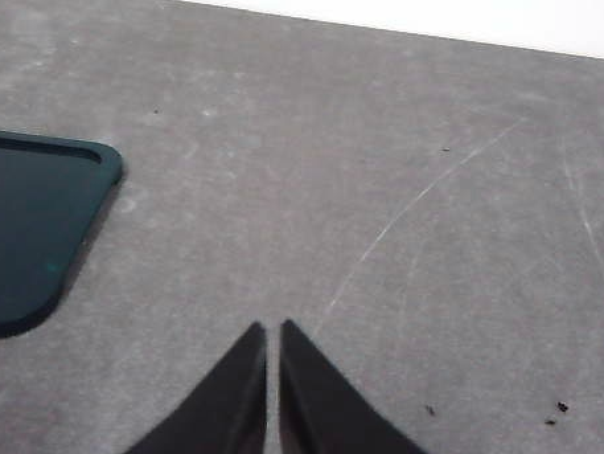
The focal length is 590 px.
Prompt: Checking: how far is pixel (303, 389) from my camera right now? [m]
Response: About 0.093 meters.

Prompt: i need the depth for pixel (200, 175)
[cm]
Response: About 38.0 centimeters.

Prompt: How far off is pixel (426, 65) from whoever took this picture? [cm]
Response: About 61.4 centimeters.

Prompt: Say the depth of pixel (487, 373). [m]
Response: About 0.284 meters.

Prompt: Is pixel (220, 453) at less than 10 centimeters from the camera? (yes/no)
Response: Yes.

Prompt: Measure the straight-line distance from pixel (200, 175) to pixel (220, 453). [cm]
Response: About 31.5 centimeters.

